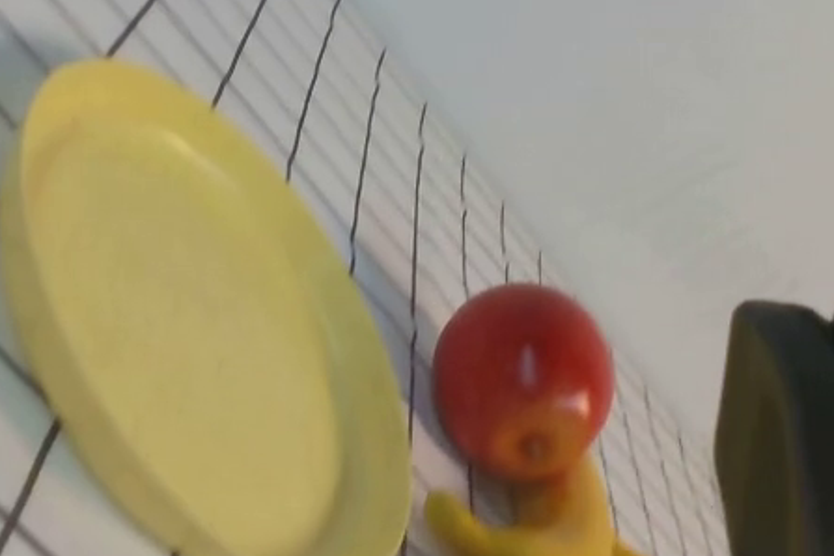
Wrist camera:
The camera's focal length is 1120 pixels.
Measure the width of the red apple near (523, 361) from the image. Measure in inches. About 3.0 in across.
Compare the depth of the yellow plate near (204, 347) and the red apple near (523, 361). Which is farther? the red apple
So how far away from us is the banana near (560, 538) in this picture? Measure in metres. Roughly 0.455 m.
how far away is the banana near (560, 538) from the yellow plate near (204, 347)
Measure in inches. roughly 7.1 in
